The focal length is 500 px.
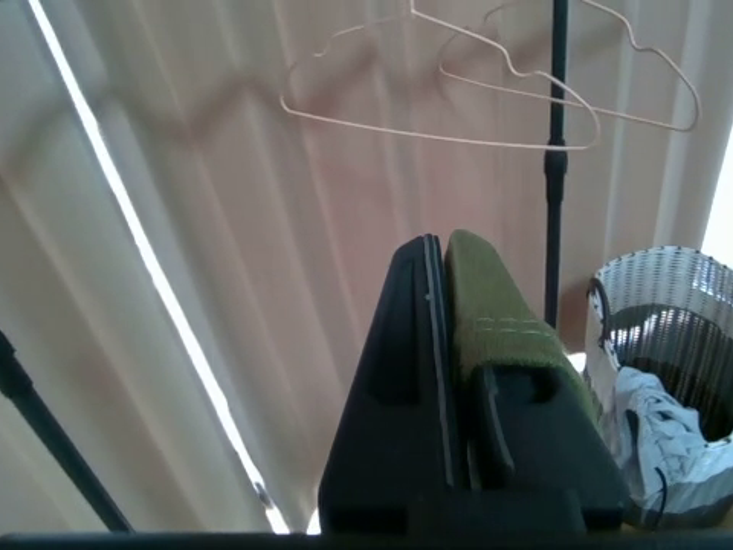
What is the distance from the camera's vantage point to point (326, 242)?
784 mm

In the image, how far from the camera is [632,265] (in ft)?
3.253

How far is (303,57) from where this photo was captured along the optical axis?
0.644 metres

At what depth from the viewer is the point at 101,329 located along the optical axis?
69.4 centimetres

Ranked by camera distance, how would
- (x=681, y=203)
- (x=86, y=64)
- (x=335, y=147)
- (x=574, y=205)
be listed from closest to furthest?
(x=86, y=64) → (x=335, y=147) → (x=574, y=205) → (x=681, y=203)

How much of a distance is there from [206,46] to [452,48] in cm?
35.4

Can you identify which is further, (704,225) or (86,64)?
(704,225)

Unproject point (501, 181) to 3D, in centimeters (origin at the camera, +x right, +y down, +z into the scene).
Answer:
(24.7, -17.1, 88.4)

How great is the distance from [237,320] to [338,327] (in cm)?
17.6

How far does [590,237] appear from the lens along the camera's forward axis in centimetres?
107.7

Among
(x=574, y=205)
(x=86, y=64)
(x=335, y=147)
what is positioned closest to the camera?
(x=86, y=64)

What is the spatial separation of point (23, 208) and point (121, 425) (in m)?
0.365

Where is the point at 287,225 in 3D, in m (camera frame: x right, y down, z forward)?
(-0.113, -0.073, 0.737)

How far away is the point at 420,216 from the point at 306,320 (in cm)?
25.9

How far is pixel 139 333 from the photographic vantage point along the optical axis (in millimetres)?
717

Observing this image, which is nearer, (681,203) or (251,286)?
(251,286)

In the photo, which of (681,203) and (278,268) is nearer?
(278,268)

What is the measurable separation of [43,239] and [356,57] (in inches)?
17.69

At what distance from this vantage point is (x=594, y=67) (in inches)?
34.49

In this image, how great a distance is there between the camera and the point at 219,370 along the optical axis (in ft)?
2.622

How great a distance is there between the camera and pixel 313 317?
2.729 feet

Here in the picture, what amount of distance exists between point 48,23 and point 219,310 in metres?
0.399

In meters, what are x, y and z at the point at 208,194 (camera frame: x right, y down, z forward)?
(-0.206, -0.106, 0.669)
